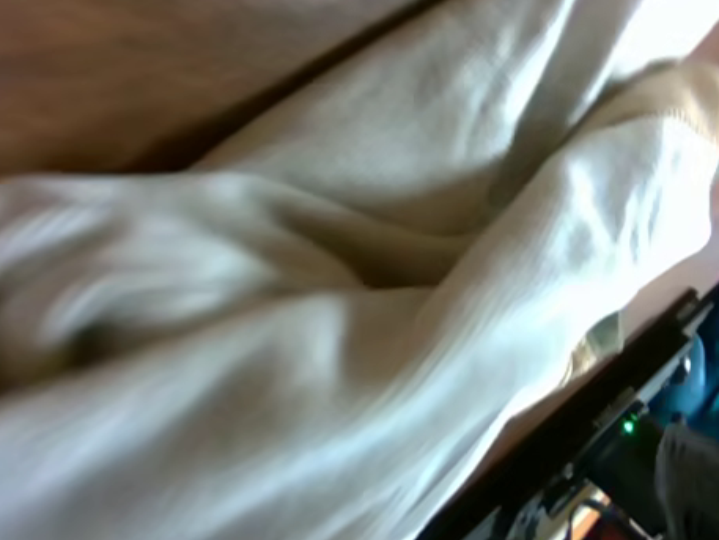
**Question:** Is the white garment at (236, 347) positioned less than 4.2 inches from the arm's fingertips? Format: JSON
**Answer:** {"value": true}

